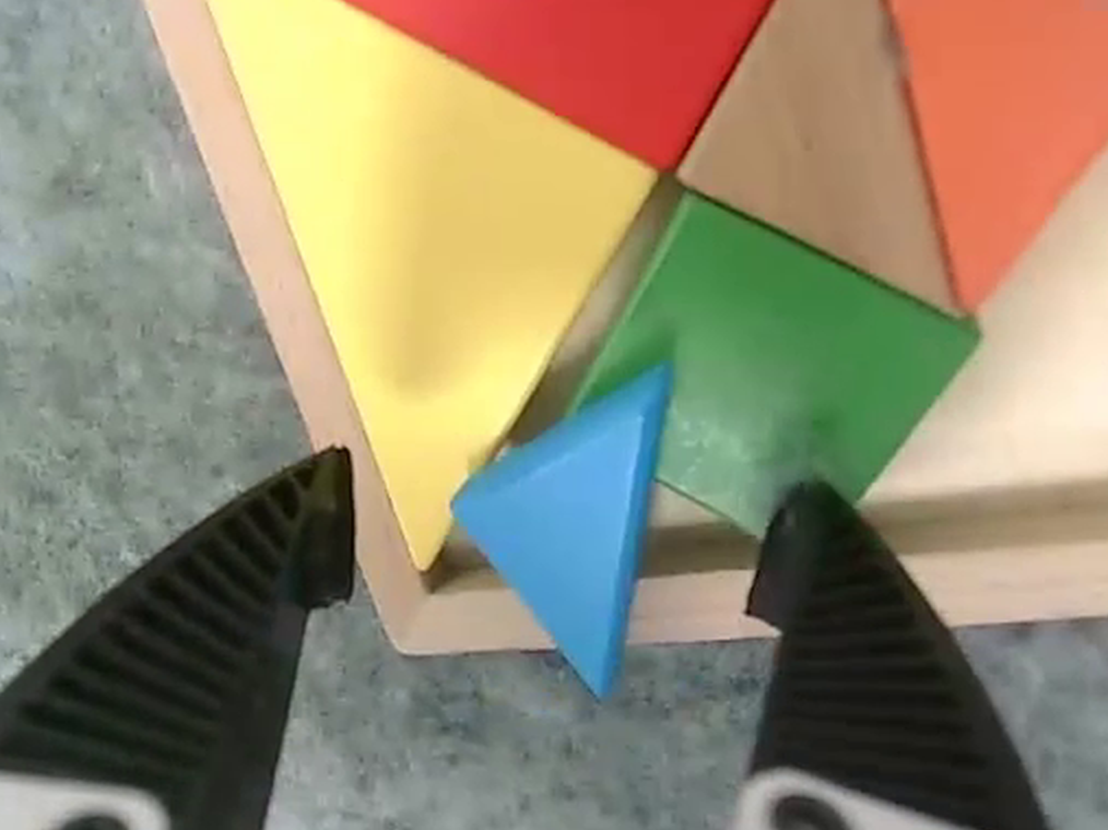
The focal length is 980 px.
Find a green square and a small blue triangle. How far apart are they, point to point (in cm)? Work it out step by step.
Green square: pixel (765, 359), depth ≈ 12.2 cm
Small blue triangle: pixel (580, 477), depth ≈ 13.0 cm
Offset across the image ≈ 2.7 cm
Depth offset = 13.0 - 12.2 = 0.8 cm
Total distance = √(offset across the image² + depth offset²) = √(2.7² + 0.8²) = 2.8 cm
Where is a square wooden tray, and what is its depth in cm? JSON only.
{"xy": [202, 86], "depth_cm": 14.0}
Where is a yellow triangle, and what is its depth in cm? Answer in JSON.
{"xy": [394, 217], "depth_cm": 13.7}
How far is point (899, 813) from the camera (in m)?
0.076
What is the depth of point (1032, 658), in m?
0.126
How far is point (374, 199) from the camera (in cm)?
13.7
